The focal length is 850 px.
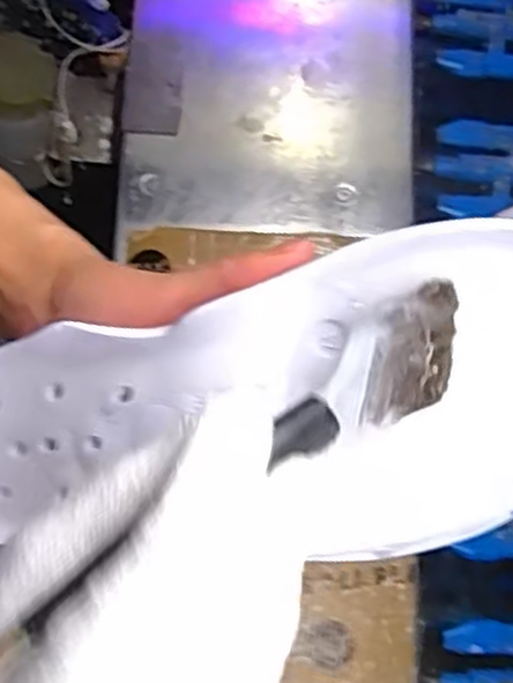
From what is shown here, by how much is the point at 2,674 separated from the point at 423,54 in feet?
2.281

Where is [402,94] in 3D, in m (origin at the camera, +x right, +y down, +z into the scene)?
(0.121, -0.204, 0.718)

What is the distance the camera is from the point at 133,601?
192 mm

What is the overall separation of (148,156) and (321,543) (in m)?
0.494

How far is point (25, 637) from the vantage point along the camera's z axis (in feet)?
0.653

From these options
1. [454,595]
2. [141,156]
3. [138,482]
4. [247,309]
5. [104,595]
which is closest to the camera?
[104,595]

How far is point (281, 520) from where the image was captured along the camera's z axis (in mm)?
231

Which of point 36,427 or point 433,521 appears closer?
point 433,521

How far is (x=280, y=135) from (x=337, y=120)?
0.166ft

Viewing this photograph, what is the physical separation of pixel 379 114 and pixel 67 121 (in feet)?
0.845

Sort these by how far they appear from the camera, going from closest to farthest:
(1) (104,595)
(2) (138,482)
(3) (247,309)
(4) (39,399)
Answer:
(1) (104,595) → (2) (138,482) → (3) (247,309) → (4) (39,399)

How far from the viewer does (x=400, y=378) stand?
25.4 cm

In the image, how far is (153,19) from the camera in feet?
2.348

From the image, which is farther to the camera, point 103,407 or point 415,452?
point 103,407

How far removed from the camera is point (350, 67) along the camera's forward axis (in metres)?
0.717

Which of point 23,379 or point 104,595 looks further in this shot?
point 23,379

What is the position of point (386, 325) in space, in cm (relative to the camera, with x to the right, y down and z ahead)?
(3.7, -0.4, 24.4)

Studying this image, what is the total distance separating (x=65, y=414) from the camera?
30.8 cm

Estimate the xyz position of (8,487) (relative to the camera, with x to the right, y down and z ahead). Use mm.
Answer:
(-94, 55, 317)

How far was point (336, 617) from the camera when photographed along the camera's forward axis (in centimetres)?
59.0

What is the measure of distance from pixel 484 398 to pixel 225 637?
10.2 centimetres

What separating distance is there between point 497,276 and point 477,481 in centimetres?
5.9

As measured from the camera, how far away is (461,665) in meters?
0.622
